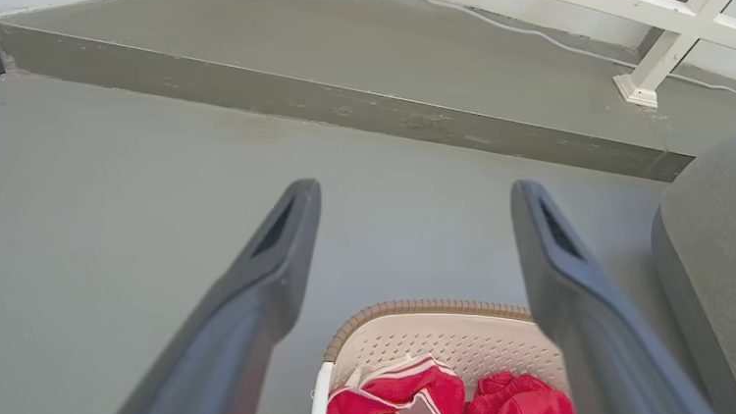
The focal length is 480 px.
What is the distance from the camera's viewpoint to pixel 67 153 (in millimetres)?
591

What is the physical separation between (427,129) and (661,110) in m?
0.484

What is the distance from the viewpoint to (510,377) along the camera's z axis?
1.627 feet

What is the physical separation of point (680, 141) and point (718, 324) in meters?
0.411

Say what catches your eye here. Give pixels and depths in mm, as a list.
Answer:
- basket (458,333): 459 mm

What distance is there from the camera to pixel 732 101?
0.966 meters

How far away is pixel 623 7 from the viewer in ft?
2.304

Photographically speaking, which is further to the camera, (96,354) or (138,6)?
(138,6)

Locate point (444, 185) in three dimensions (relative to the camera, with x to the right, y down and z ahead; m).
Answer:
(0.112, -0.032, 0.703)

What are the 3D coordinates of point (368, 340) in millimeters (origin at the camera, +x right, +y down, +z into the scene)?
(1, 118, 438)

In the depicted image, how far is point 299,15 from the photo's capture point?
754 millimetres

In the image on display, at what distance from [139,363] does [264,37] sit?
456mm

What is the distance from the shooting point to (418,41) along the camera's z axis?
2.594ft

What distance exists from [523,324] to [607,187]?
0.455m

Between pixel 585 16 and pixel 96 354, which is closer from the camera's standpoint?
pixel 96 354

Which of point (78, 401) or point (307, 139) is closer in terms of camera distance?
point (78, 401)

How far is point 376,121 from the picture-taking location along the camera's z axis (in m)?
0.716

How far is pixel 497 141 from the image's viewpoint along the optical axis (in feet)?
2.470
